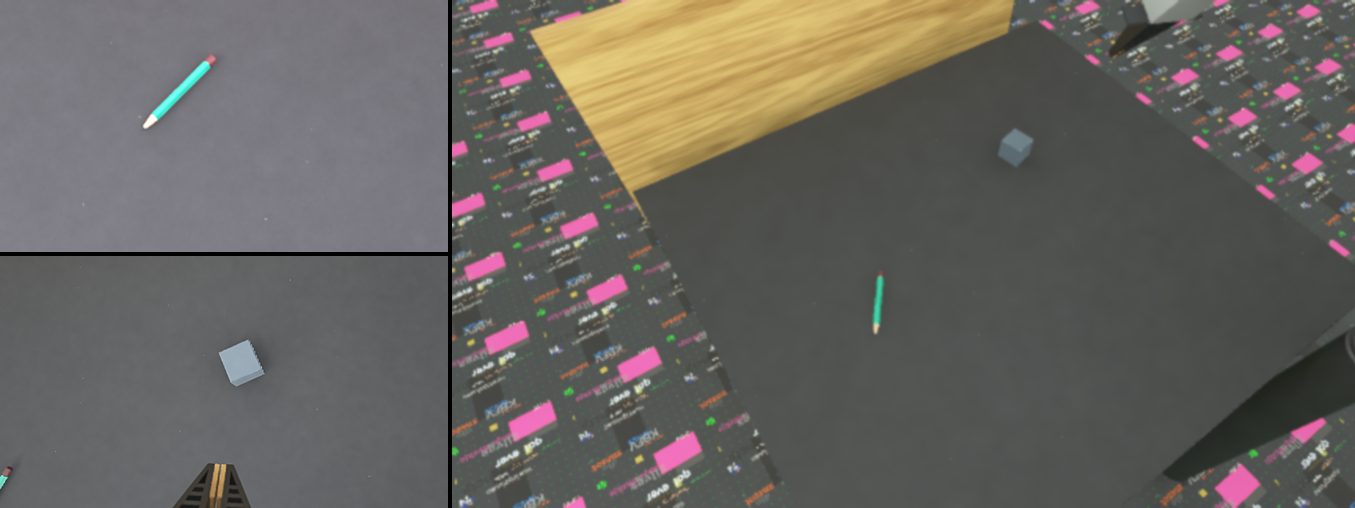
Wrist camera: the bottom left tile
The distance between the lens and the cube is 42.4 cm.
